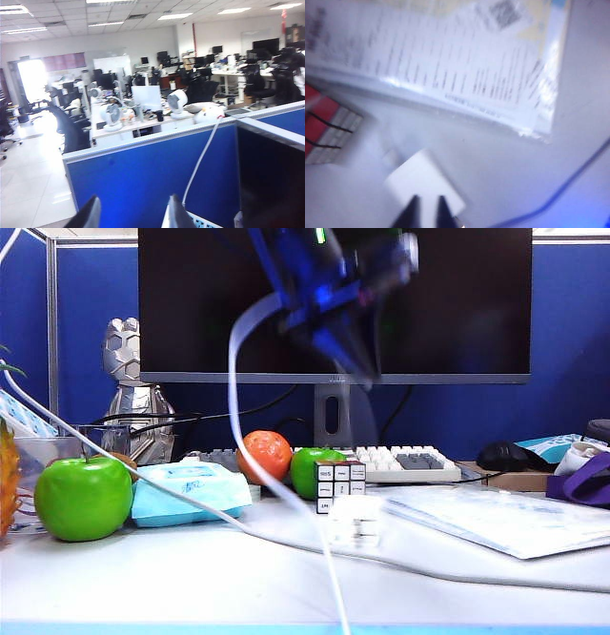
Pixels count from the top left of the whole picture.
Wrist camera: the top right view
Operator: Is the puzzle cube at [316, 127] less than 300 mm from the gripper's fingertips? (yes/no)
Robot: Yes.
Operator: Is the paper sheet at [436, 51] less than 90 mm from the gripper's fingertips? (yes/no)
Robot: No.
